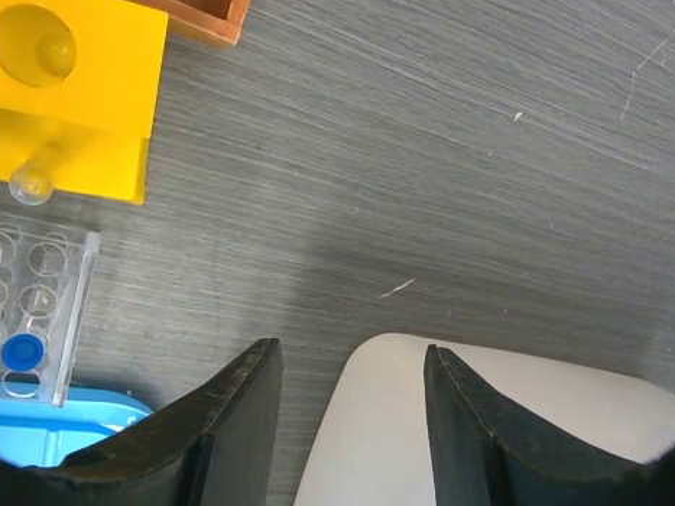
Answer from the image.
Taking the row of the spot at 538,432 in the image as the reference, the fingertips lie above it.
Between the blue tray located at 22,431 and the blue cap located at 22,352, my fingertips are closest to the blue cap.
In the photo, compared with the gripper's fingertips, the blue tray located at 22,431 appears lower.
